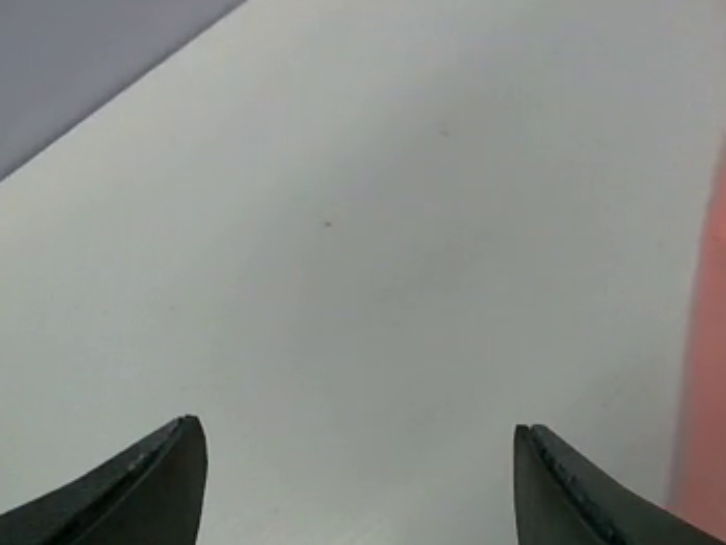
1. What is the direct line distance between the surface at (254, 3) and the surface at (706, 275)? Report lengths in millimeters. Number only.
297
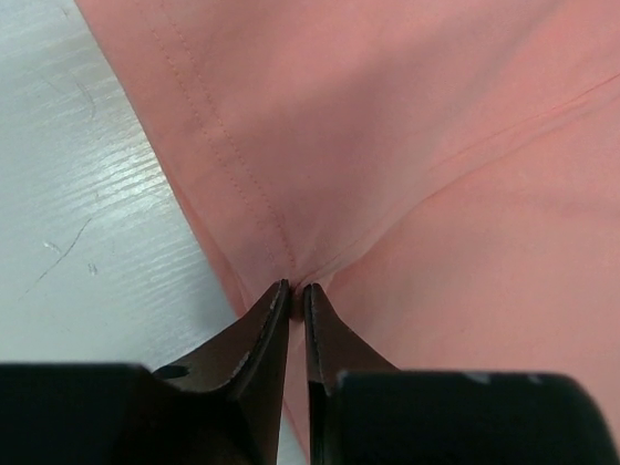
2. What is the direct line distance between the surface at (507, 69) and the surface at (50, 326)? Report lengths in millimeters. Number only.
200
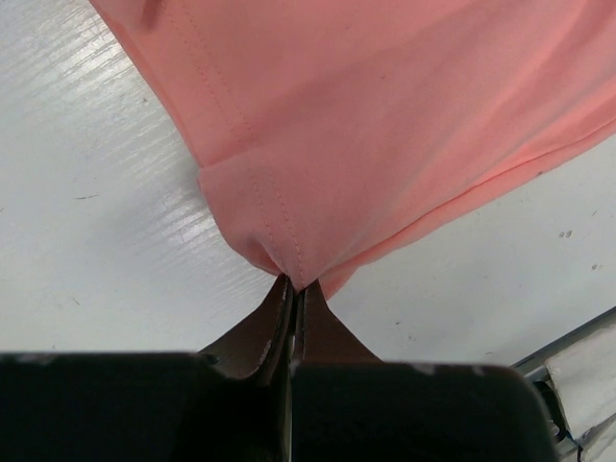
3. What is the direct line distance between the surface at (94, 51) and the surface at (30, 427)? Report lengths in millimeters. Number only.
168
